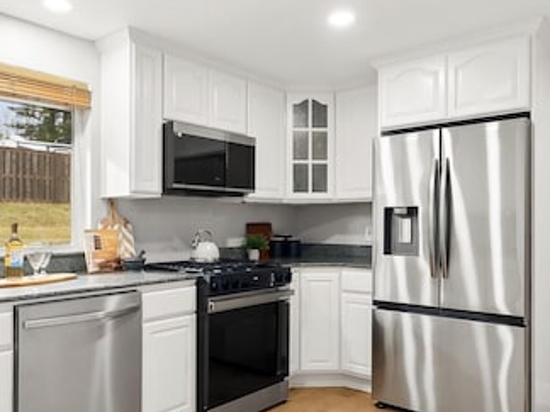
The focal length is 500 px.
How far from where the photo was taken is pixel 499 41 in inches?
119

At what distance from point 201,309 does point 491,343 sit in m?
1.69

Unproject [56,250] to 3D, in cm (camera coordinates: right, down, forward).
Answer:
(-134, 27, 304)

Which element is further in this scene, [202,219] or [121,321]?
[202,219]

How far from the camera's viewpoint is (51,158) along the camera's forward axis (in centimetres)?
310

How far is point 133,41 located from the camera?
3031 millimetres

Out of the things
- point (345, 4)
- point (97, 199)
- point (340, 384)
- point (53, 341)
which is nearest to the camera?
point (53, 341)

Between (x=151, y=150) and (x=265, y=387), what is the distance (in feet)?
5.64

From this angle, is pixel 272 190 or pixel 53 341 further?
pixel 272 190

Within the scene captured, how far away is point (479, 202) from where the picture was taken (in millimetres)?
2976

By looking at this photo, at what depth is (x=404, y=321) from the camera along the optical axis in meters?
3.25

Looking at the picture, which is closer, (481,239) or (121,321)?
(121,321)

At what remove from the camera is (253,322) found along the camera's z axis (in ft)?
10.6

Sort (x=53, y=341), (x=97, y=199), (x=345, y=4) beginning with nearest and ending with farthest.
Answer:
(x=53, y=341), (x=345, y=4), (x=97, y=199)

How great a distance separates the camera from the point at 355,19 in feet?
9.51

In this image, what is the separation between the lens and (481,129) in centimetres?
299

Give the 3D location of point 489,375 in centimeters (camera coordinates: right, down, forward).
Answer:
(124, 98, 292)

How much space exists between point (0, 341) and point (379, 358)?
2.32 metres

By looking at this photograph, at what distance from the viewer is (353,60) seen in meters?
3.61

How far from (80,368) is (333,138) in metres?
2.73

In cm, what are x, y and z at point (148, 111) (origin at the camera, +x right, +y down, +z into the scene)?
(-79, -59, 312)

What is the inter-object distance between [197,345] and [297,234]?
2.02 meters

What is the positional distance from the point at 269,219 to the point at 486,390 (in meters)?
2.27
